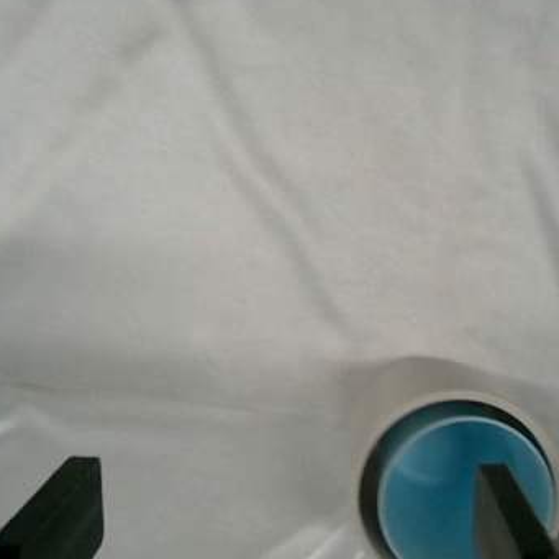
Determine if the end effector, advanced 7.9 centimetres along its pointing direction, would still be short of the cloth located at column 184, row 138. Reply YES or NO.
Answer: YES
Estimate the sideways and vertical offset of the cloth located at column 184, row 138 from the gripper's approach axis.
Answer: left: 7.0 centimetres, up: 10.7 centimetres
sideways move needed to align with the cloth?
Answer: left: 7.0 centimetres
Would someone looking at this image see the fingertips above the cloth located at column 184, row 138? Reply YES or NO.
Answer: NO
